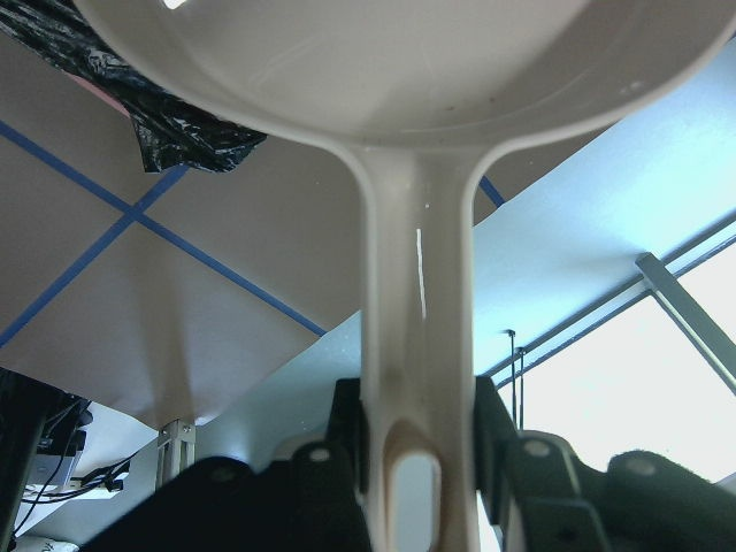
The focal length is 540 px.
(1) Compute the depth of the point at x=685, y=216 in camera coordinates. [cm] Answer in a sentence.
Solution: From the viewpoint of this photo, the point at x=685, y=216 is 177.2 centimetres away.
(2) Please tell me the depth of the point at x=280, y=534 as seen from the camera. [cm] Answer in a sentence.
Solution: As far as I can tell, the point at x=280, y=534 is 9.6 centimetres from the camera.
(3) Find the depth of the point at x=274, y=293. [cm] Answer in a sentence.
Solution: As far as I can tell, the point at x=274, y=293 is 54.2 centimetres from the camera.
(4) What's the depth of the point at x=335, y=21 in this frame, in cm? Answer in a sentence.
Solution: As far as I can tell, the point at x=335, y=21 is 17.7 centimetres from the camera.
(5) How far into the scene is the point at x=467, y=110, counting from the camera, in cm? Answer in a sentence.
Solution: The point at x=467, y=110 lies at roughly 17.5 centimetres from the camera.
(6) In this image, which is closer: the point at x=147, y=515 or the point at x=170, y=85? Answer in a sentence.
Solution: Looking at the point at x=147, y=515 and the point at x=170, y=85, the camera sits closer to the point at x=147, y=515.
(7) Please give distance of the point at x=467, y=110 from the point at x=274, y=293. [cm] Answer in a sentence.
Solution: The real-world distance between the point at x=467, y=110 and the point at x=274, y=293 is approximately 39.7 centimetres.
